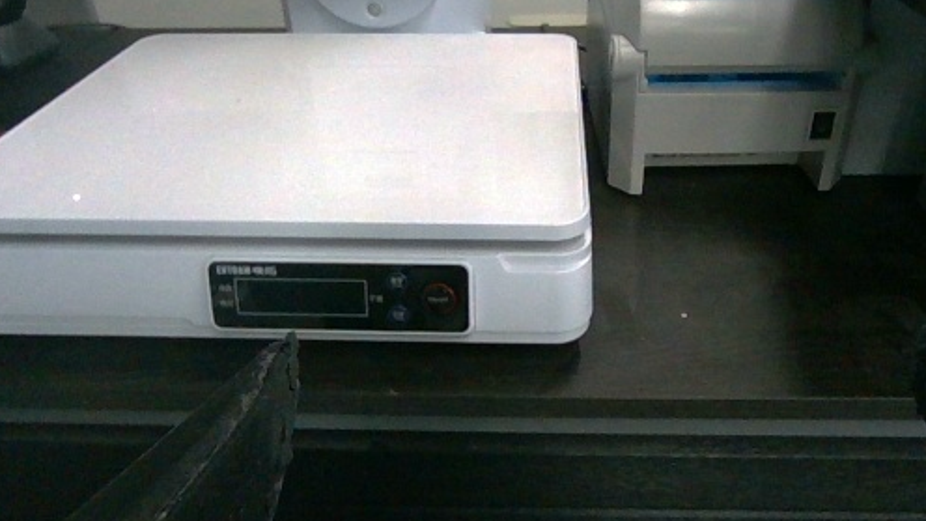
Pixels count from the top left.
Query: Q: how far are the fingertips from the black-topped checkout? No need to be exact. Spell it out.
Result: Three hundred thirty-nine millimetres
